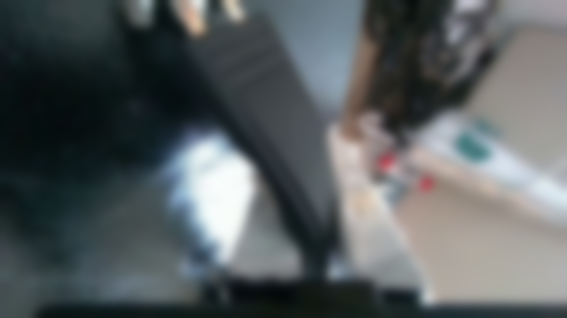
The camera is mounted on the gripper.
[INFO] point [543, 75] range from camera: 32.2 inches.
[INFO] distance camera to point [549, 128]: 30.6 inches.
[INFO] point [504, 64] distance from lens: 34.7 inches.
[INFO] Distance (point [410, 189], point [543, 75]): 19.6 inches.
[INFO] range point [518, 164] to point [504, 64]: 16.0 inches.
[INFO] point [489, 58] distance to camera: 36.5 inches.
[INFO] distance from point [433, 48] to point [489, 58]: 12.7 inches.
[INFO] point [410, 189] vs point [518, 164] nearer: Point [518, 164].
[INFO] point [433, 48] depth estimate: 29.9 inches.
